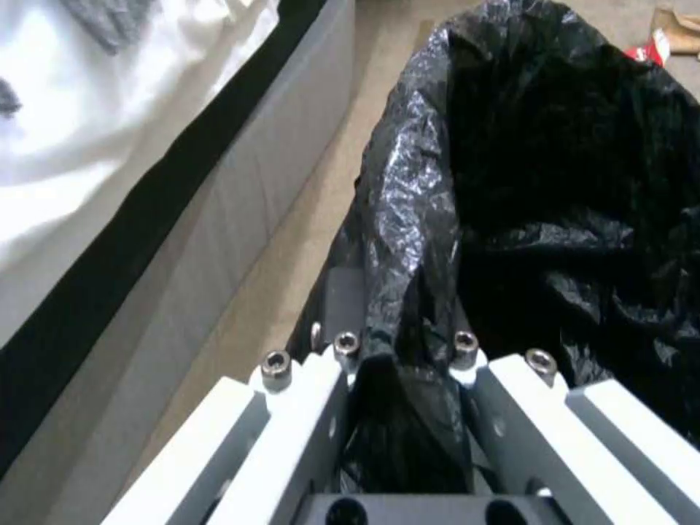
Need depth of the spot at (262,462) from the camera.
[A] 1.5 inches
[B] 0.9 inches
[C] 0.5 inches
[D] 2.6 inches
D
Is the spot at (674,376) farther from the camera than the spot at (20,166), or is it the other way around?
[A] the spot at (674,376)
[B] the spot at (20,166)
B
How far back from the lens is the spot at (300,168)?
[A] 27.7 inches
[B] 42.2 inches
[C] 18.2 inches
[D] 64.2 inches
A
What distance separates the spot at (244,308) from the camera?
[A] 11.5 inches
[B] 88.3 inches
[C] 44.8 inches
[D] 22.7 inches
D
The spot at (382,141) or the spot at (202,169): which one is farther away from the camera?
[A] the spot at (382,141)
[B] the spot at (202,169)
B
